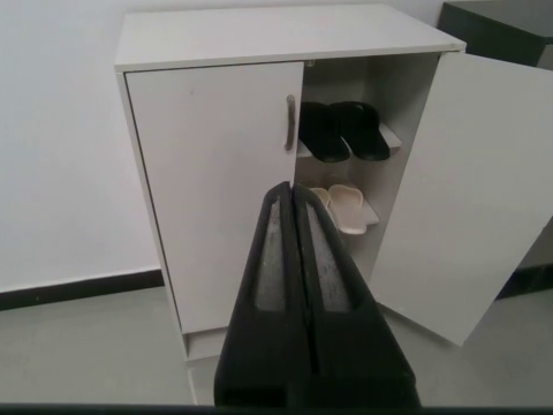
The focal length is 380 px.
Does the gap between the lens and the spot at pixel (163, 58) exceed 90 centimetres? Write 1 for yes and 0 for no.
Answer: 0
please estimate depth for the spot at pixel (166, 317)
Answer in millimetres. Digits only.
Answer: 1188
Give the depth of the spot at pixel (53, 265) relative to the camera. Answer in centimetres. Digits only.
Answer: 111.8
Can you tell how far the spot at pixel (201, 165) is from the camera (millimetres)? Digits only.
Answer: 661
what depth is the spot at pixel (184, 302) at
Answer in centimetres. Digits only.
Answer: 89.6
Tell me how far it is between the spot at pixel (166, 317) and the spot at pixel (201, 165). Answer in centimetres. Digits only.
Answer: 71.3
